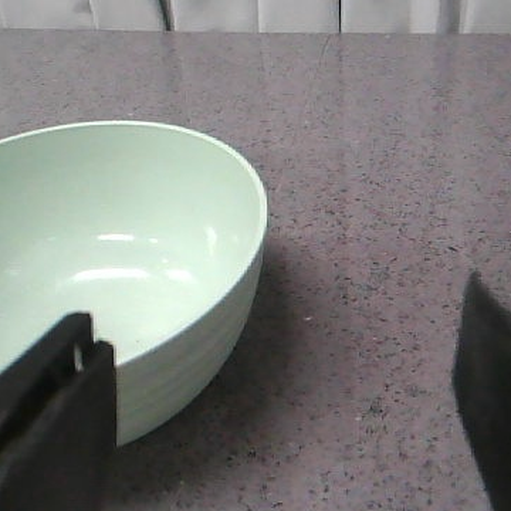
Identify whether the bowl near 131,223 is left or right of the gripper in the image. left
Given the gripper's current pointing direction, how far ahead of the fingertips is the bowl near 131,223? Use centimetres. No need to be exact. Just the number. 28
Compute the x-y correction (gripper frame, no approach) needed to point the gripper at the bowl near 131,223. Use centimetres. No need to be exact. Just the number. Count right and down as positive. (-9, 11)
